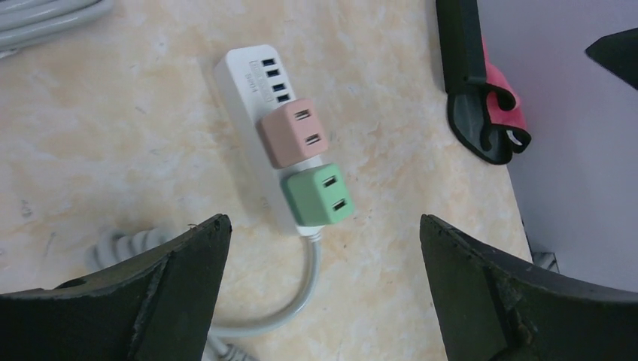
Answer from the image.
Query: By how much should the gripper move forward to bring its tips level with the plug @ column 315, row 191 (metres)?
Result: 0.057
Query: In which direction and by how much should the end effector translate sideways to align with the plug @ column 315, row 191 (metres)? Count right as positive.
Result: -0.006
